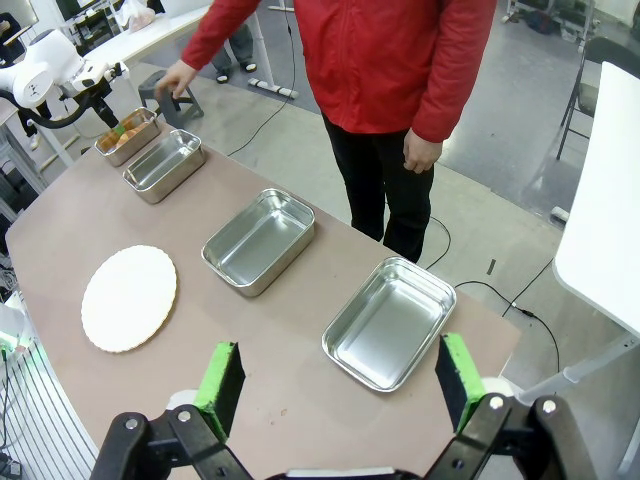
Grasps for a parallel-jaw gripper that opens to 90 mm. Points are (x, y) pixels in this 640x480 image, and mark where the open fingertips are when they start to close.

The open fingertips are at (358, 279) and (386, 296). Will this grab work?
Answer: Yes

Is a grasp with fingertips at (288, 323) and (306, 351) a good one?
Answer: No

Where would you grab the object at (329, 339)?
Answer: [[353, 287], [371, 313]]

